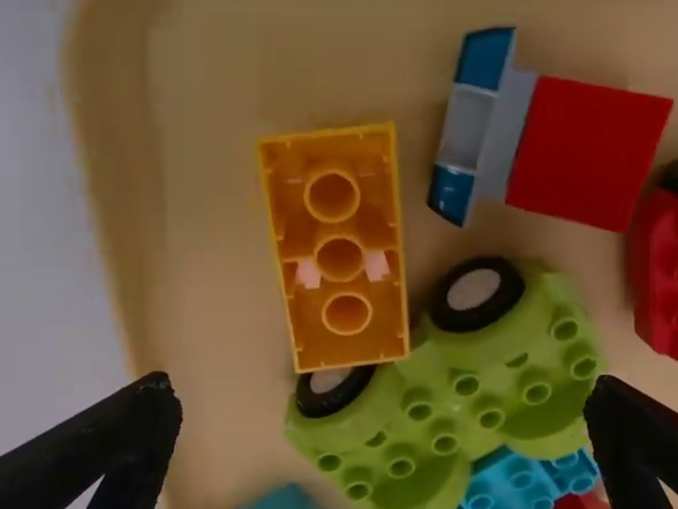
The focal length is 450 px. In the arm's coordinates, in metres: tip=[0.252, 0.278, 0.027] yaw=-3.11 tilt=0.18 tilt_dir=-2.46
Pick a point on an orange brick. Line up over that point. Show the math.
Orange brick: at (337, 226)
Going straight down, the gripper lands at: (364, 323)
Offset right in the picture ≈ -0.006 m
Offset up in the picture ≈ 0.028 m
Picture right, in the arm's axes = (cos(yaw), sin(yaw)) = (cos(-3.11), sin(-3.11)) = (-1.000, -0.032)
Picture up, in the arm's axes = (-sin(yaw), cos(yaw)) = (0.032, -1.000)
Move = offset right · picture right + offset up · picture up = -0.006 · (-1.000, -0.032) + 0.028 · (0.032, -1.000) = (0.007, -0.028) m
New position = tip + move = (0.252, 0.278) + (0.007, -0.028) = (0.259, 0.250) m
Length of the move = √(0.007² + (-0.028)²) = 0.029 m
Already lined up (within 0.02 m)? 0.029 ≥ 0.02, so no
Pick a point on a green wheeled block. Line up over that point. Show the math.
Green wheeled block: at (450, 411)
Going straight down, the gripper lands at: (364, 323)
Offset right in the picture ≈ 0.027 m
Offset up in the picture ≈ -0.034 m
Picture right, in the arm's axes = (cos(yaw), sin(yaw)) = (cos(-3.11), sin(-3.11)) = (-1.000, -0.032)
Picture up, in the arm's axes = (-sin(yaw), cos(yaw)) = (0.032, -1.000)
Move = offset right · picture right + offset up · picture up = 0.027 · (-1.000, -0.032) + (-0.034) · (0.032, -1.000) = (-0.028, 0.033) m
New position = tip + move = (0.252, 0.278) + (-0.028, 0.033) = (0.224, 0.311) m
Length of the move = √((-0.028)² + 0.033²) = 0.043 m
Already lined up (within 0.02 m)? 0.043 ≥ 0.02, so no
